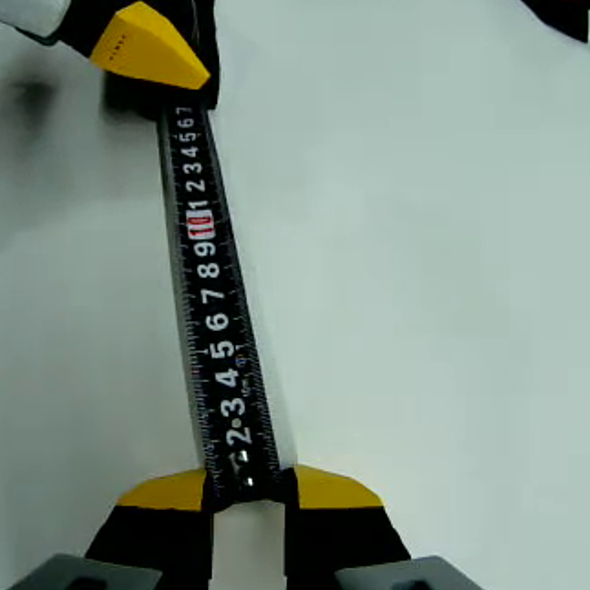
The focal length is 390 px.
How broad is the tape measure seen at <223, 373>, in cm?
2.2 centimeters wide.

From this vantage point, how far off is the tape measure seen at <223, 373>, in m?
0.117 meters from the camera.

